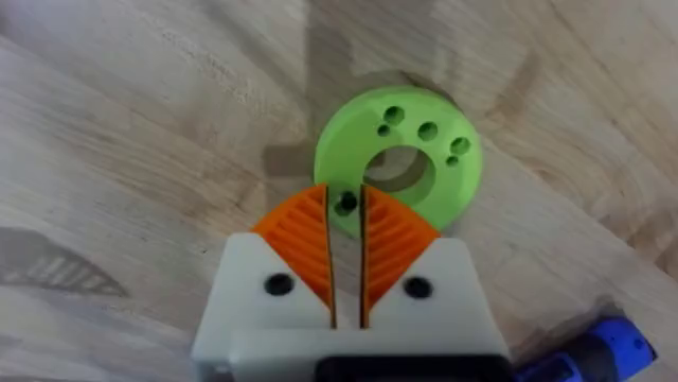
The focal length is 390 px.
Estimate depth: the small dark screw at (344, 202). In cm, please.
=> Roughly 21 centimetres.
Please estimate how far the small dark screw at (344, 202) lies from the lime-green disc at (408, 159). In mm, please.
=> They're about 42 millimetres apart.
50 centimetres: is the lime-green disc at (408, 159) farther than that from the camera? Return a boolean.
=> false
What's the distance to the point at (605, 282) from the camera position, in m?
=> It's about 0.28 metres away.
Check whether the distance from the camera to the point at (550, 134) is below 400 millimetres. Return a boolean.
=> true
